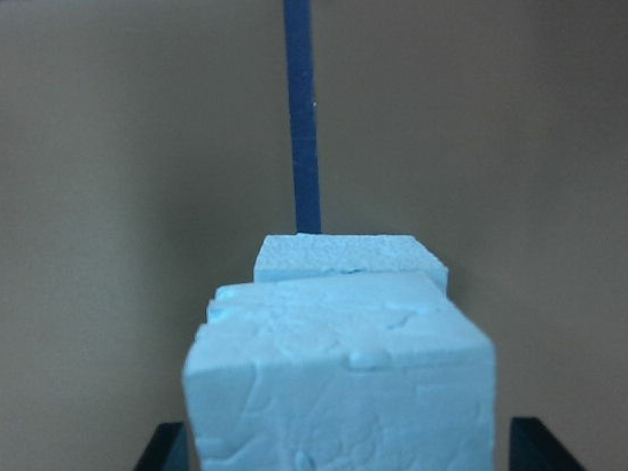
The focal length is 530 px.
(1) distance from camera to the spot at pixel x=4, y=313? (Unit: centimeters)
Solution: 22.2 cm.
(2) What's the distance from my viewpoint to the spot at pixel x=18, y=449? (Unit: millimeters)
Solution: 234 mm.
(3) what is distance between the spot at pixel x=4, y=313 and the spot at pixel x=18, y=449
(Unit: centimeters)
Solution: 6.4 cm.
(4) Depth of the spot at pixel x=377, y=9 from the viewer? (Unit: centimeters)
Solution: 20.1 cm.
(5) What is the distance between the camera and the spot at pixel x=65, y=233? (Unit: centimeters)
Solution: 21.6 cm.
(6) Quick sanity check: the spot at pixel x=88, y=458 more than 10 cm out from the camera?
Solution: Yes.
